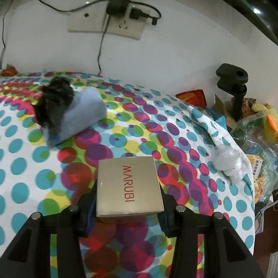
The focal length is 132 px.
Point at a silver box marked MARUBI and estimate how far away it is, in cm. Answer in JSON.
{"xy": [128, 184], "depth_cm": 8.6}
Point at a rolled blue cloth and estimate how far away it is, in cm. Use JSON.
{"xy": [84, 113], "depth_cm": 14.8}
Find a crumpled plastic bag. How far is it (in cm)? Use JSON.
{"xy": [228, 162], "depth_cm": 15.9}
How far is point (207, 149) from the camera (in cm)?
21.1
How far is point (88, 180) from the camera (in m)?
0.130
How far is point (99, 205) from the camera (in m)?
0.077
